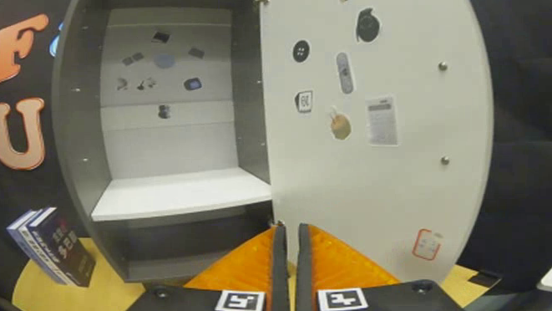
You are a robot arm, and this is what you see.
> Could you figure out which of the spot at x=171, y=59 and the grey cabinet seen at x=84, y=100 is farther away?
the spot at x=171, y=59
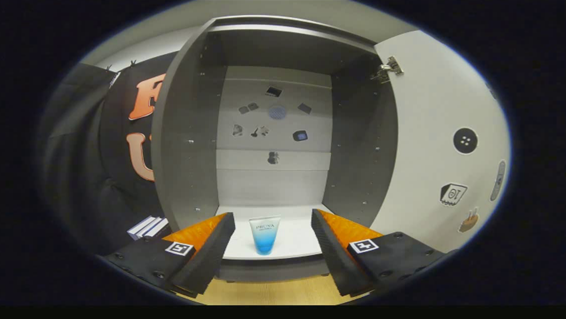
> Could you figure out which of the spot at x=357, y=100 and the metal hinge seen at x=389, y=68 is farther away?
the spot at x=357, y=100
